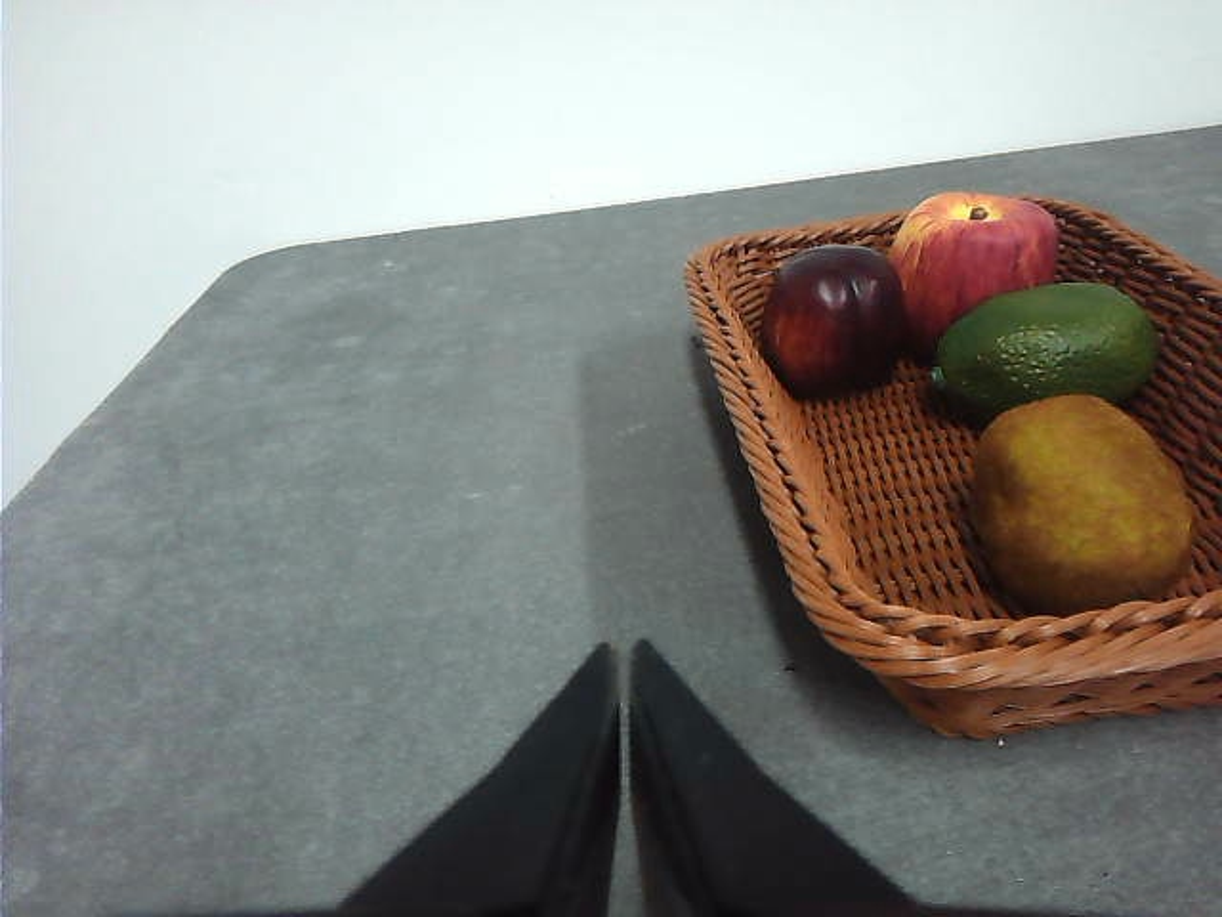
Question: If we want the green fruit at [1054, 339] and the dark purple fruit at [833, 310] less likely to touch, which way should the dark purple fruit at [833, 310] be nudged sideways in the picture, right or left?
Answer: left

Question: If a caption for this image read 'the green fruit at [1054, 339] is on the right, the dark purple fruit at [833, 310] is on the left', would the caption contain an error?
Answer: no

